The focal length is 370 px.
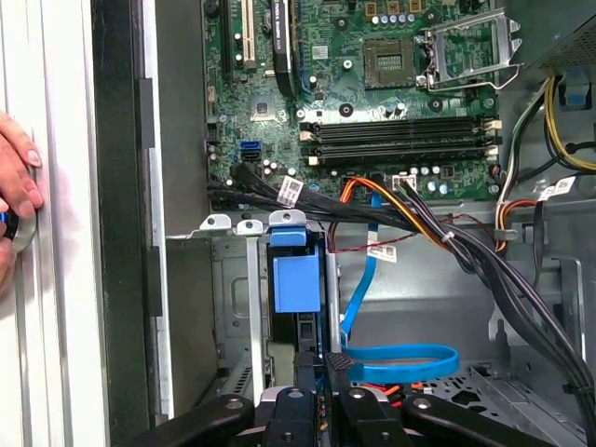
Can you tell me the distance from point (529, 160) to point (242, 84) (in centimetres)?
25.5

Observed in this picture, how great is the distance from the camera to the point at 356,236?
32.9 cm

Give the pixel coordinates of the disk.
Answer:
[300, 280]

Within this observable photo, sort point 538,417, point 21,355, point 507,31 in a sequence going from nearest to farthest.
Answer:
point 538,417, point 507,31, point 21,355

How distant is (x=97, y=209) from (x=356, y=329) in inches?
10.38

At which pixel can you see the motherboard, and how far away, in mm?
[372,84], 311 mm

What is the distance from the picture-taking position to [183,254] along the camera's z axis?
0.827 feet

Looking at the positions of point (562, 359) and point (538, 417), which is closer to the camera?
point (562, 359)

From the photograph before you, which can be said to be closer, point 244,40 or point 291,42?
point 291,42

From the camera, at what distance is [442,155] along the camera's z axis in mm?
297

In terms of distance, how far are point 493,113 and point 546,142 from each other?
0.05 meters

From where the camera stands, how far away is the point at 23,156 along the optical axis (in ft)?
1.10

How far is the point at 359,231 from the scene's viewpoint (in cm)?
32.8

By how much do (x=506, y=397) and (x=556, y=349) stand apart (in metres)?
0.10

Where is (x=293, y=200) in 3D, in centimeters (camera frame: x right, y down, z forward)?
(-0.1, -1.8, 24.8)

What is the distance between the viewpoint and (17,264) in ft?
1.14

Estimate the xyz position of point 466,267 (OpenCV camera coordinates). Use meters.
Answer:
(0.118, 0.028, 0.254)

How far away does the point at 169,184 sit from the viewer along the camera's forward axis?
0.18 m

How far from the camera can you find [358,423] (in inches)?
3.77
